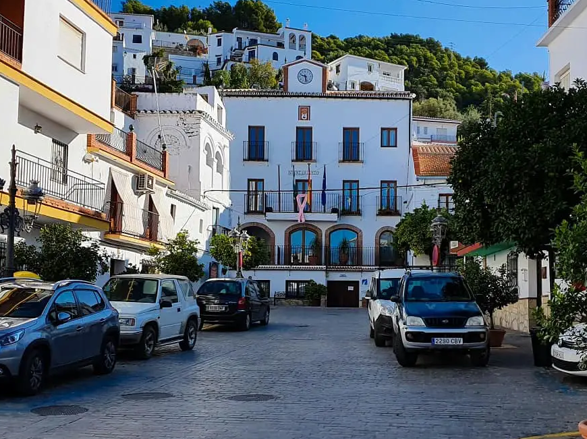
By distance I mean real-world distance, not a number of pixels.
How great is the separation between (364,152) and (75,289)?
42300 millimetres

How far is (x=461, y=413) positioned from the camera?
10.2 metres

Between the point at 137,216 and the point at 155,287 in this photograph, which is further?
the point at 137,216

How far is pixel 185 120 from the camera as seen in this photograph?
42862 millimetres

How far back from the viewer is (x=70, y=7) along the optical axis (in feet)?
74.4

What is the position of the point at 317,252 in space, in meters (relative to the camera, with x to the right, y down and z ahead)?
(1.66, 2.29, 53.07)

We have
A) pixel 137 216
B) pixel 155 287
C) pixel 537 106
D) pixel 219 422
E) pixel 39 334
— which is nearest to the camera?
pixel 219 422

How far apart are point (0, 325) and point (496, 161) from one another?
920cm

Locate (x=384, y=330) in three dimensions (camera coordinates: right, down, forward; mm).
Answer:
(2373, 2911, 19980)

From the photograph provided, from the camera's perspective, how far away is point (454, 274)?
17.5m

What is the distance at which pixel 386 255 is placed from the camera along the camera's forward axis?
5366cm

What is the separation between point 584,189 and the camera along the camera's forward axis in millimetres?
7130

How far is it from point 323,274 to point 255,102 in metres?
13.2

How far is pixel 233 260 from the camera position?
141 feet

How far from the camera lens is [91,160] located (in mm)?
27437

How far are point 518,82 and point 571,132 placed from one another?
66.1m

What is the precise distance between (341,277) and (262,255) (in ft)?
22.8

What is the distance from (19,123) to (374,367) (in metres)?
12.6

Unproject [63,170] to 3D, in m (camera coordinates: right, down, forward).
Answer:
(-7.44, -1.59, 24.79)

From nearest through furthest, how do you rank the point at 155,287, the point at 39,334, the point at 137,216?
the point at 39,334, the point at 155,287, the point at 137,216

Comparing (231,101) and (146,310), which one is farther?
(231,101)

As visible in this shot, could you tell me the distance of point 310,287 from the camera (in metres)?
50.0

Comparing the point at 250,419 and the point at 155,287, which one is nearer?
the point at 250,419
